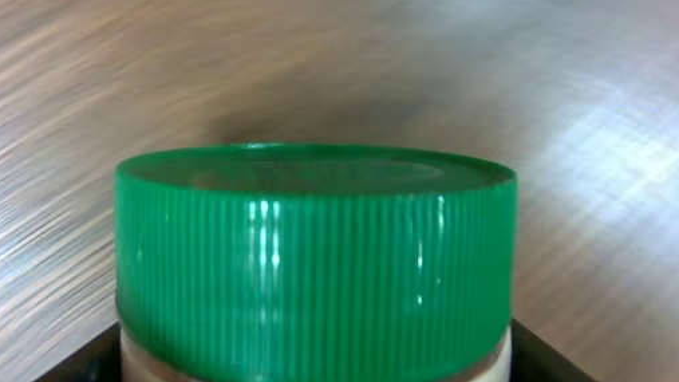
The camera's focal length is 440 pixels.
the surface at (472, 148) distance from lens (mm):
123
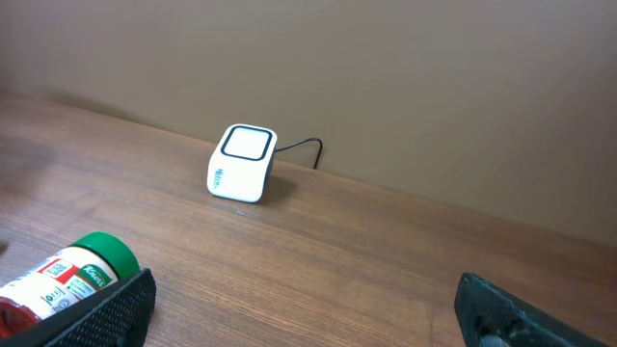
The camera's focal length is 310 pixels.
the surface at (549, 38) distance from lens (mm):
471
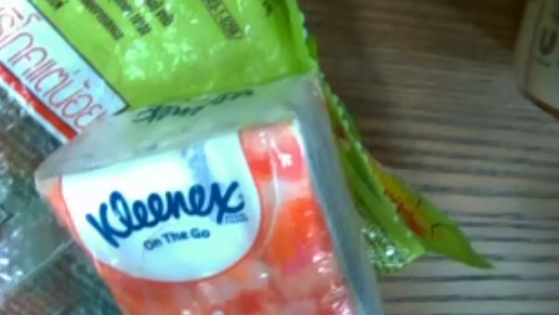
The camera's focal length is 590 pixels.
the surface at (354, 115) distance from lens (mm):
168
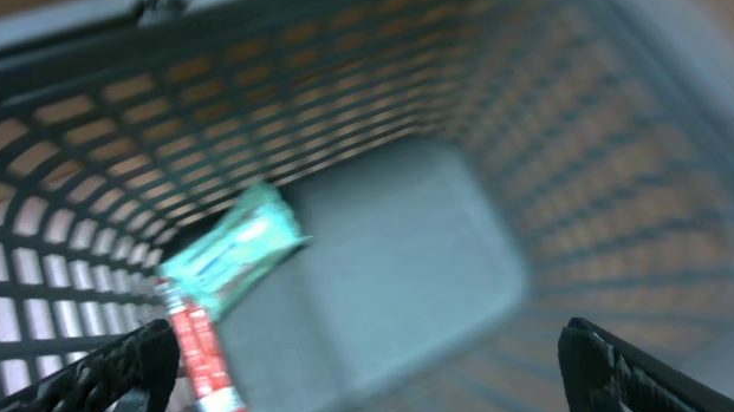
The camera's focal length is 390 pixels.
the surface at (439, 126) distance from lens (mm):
448
